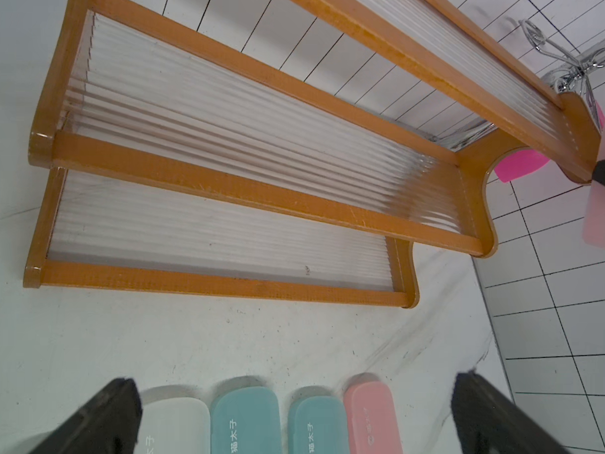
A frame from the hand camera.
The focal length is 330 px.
the teal case at pixel (245, 412) separation from fingertips:
0.298 m
